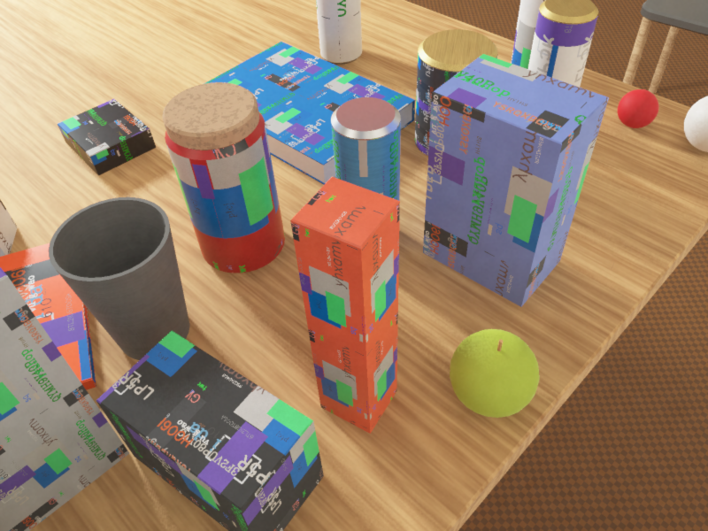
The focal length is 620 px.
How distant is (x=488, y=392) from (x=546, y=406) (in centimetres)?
6.6

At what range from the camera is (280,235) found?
0.543 metres

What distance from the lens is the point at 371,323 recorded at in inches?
13.81

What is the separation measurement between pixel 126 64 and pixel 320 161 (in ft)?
1.194

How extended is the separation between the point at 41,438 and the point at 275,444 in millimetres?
141

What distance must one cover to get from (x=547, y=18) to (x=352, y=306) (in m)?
0.382

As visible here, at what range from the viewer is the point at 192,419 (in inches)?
14.32

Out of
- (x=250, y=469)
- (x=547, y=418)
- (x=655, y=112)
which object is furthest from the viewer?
(x=655, y=112)

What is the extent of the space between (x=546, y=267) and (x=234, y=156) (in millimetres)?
265

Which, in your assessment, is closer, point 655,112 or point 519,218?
point 519,218

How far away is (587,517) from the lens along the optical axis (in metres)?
1.250

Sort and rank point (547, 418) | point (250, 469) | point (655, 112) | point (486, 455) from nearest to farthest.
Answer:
point (250, 469)
point (486, 455)
point (547, 418)
point (655, 112)

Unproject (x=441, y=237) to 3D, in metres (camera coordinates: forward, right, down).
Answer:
(0.521, 0.073, -0.023)

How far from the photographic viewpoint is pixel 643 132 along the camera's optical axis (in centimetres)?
65.7

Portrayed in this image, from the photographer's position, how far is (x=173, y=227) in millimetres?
588

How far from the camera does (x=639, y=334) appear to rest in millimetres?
1542

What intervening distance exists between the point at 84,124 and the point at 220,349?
334mm

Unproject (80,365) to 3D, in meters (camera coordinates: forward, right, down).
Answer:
(0.473, -0.208, 0.077)

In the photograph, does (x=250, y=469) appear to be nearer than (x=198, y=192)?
Yes

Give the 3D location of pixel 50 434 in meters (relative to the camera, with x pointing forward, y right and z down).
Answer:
(0.369, -0.181, 0.101)

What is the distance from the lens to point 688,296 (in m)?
1.615

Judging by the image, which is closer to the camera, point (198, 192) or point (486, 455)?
point (486, 455)

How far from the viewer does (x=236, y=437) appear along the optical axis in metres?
0.354
